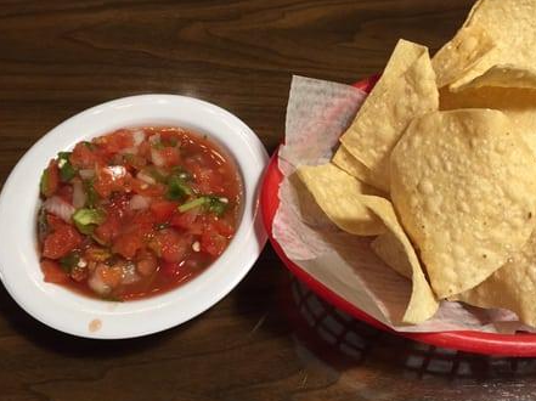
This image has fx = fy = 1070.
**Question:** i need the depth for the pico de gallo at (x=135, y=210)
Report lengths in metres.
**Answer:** 0.458

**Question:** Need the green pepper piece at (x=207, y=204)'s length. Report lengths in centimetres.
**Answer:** 2.1

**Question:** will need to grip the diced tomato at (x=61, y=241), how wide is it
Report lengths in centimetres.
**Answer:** 1.7

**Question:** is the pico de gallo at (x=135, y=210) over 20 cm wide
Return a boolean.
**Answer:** False

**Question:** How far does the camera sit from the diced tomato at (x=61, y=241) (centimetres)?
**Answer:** 44.8

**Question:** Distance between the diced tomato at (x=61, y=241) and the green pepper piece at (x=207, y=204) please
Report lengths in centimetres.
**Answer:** 6.3

